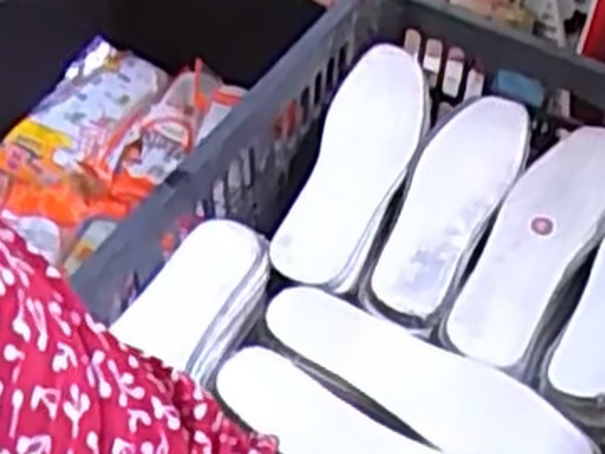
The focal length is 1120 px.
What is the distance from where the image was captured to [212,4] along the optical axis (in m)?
1.088

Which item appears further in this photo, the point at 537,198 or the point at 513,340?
the point at 537,198

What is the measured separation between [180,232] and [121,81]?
43.9 centimetres

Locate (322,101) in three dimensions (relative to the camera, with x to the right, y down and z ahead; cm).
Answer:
(1.6, -10.2, 90.5)

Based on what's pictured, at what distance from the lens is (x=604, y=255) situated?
80.0cm

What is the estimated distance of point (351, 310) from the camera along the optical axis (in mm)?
760

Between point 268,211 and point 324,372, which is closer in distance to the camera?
point 324,372

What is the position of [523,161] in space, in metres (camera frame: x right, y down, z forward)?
(0.169, -0.050, 0.854)

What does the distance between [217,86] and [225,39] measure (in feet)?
0.172

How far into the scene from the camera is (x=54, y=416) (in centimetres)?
25.7

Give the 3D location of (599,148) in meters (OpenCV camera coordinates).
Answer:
(0.230, -0.061, 0.864)

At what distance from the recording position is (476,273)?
0.797m

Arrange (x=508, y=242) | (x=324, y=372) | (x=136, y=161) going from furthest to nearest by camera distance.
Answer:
(x=136, y=161) → (x=508, y=242) → (x=324, y=372)

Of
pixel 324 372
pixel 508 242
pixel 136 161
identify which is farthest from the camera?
pixel 136 161

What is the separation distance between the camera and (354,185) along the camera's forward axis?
828mm

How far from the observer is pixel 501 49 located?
86.7cm

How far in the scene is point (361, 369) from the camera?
2.369 ft

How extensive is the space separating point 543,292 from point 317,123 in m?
0.239

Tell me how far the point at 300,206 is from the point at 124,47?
17.56 inches

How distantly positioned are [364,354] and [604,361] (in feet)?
0.503

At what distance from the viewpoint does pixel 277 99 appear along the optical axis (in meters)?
0.839

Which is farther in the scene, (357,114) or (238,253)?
(357,114)

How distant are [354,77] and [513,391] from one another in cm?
31.1
